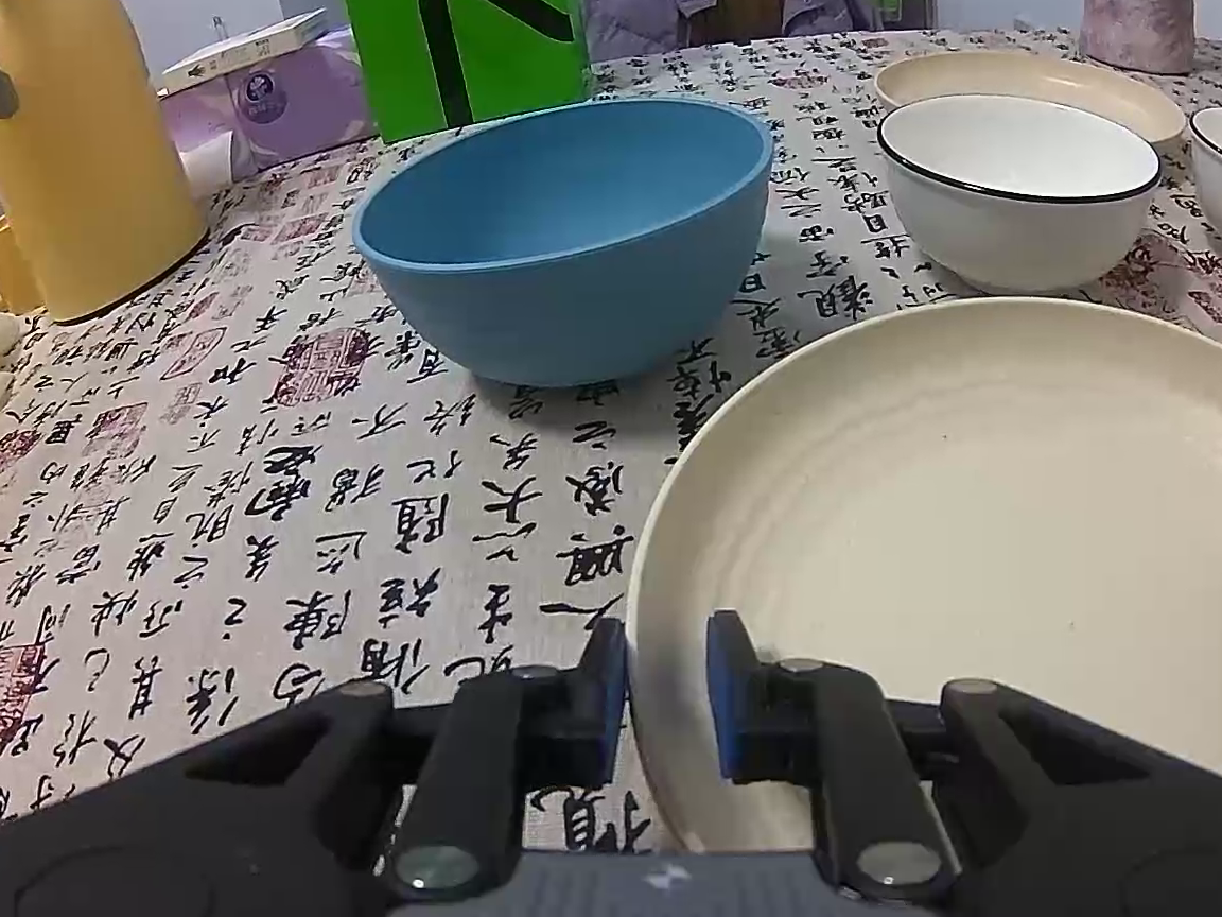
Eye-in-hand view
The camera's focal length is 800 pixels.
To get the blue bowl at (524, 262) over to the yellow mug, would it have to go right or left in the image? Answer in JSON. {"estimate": "left"}
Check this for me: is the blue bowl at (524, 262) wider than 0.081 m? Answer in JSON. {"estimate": true}
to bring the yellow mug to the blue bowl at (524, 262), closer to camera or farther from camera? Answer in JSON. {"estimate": "closer"}
